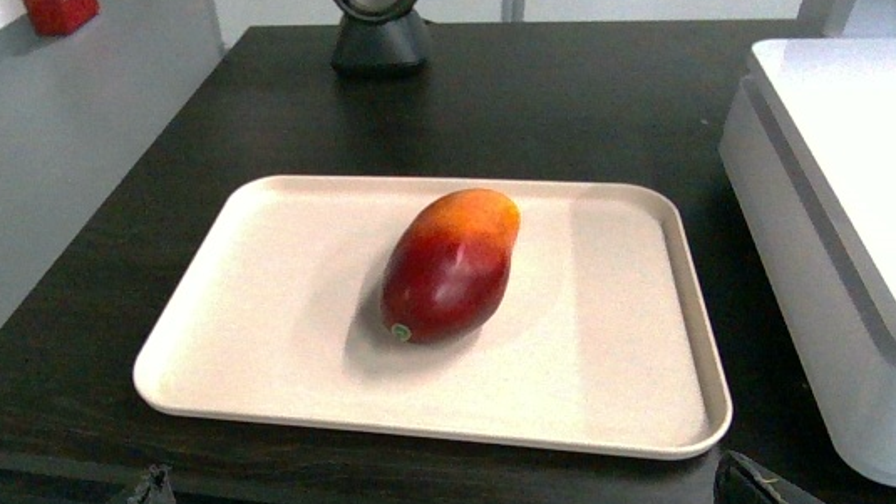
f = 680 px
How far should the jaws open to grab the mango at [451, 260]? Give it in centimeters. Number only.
6.3

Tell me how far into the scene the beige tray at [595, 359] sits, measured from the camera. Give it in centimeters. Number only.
35.9

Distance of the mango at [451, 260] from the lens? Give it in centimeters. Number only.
34.6

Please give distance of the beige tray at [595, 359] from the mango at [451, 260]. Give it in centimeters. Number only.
9.5

